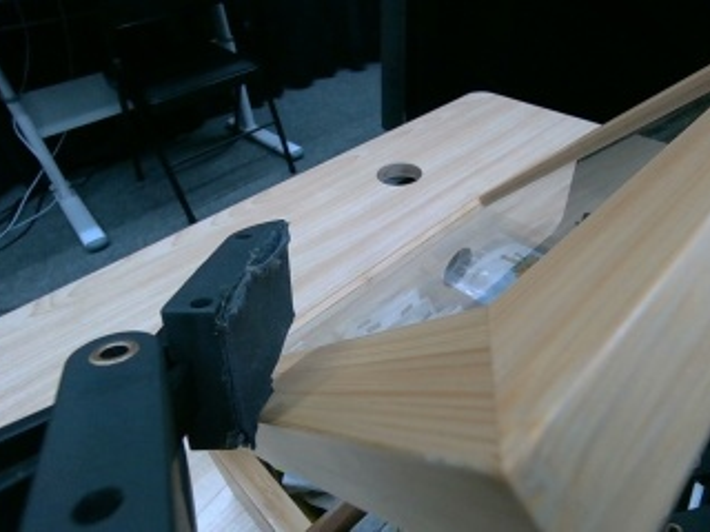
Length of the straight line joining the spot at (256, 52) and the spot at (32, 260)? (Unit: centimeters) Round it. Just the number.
133
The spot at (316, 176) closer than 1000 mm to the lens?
yes
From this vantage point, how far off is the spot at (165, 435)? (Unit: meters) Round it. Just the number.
0.06
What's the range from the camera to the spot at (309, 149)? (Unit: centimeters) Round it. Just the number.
202
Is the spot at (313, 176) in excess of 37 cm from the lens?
yes
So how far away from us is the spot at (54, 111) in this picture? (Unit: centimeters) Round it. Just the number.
171
